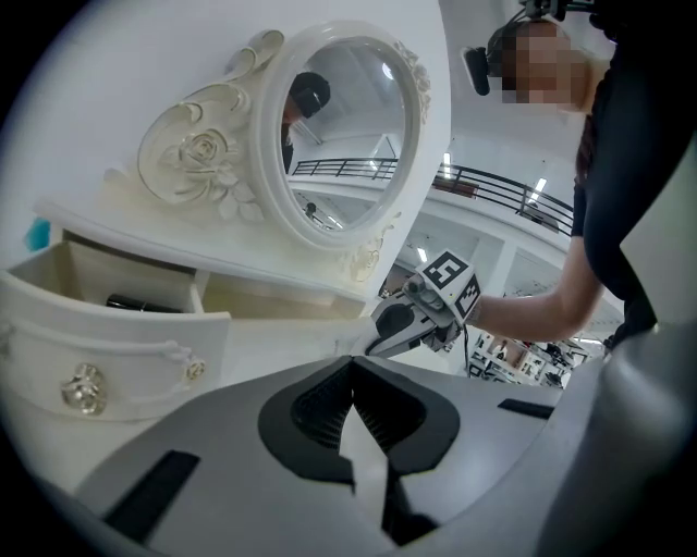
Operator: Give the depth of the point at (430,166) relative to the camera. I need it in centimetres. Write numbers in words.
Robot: Seventy centimetres.
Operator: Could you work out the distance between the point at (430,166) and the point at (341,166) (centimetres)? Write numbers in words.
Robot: Four hundred seventy-three centimetres.
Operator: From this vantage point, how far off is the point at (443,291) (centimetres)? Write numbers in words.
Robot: Twenty centimetres.
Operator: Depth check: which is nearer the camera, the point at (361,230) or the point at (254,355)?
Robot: The point at (254,355).
